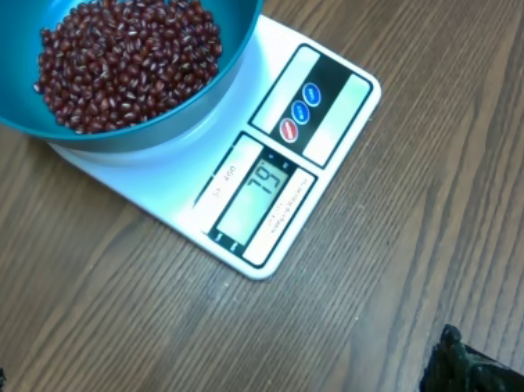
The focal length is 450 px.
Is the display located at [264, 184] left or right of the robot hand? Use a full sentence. To grasp the display located at [264, 184], the jaws have to slide right.
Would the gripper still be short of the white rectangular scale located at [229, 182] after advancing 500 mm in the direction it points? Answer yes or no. No
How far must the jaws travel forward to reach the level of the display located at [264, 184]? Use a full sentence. The remaining forward travel before the fingers are even with the display located at [264, 184] is 18.2 cm.
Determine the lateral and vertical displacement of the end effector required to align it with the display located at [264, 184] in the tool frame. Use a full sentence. To line the gripper up with the display located at [264, 184] in its own frame, it should move 2.7 cm to the right and 4.0 cm down.
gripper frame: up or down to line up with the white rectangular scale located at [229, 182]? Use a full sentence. For pointing at the white rectangular scale located at [229, 182], the required vertical shift in the end effector's frame is down.
